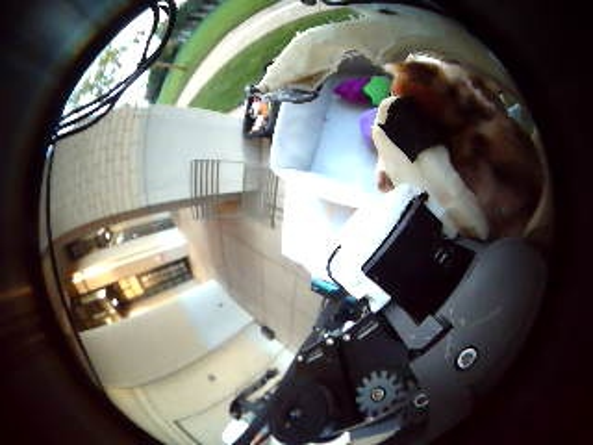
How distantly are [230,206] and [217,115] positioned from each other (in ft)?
4.365

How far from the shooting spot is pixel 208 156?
1.082 m

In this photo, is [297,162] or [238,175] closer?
[297,162]

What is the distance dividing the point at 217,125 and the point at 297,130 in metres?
1.257

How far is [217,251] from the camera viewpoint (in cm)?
291.8

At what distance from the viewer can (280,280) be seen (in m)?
1.781

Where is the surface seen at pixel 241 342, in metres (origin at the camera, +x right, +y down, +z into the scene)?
(-1.077, 2.529, 2.176)

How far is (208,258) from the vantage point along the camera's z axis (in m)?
3.526

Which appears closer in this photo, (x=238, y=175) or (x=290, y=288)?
(x=238, y=175)

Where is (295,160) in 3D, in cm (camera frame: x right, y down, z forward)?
(0.3, -13.9, 32.0)

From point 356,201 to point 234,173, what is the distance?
1410 millimetres

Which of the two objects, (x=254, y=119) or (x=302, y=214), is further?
(x=254, y=119)

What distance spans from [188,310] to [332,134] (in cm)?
453.2

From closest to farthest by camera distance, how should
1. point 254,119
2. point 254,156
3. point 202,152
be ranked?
point 202,152
point 254,119
point 254,156

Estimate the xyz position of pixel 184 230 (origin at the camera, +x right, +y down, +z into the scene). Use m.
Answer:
(-4.511, 0.495, 4.854)

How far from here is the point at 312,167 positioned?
1.238ft

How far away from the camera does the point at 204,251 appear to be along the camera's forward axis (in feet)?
11.741

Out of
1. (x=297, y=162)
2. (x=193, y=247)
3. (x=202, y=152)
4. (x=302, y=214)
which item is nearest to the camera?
(x=297, y=162)

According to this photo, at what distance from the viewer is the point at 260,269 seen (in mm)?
2013

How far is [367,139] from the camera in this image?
0.247 meters

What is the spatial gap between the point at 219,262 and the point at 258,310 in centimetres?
144.2

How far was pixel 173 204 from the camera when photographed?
0.993 metres

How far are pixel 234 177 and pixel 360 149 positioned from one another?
1.335 meters
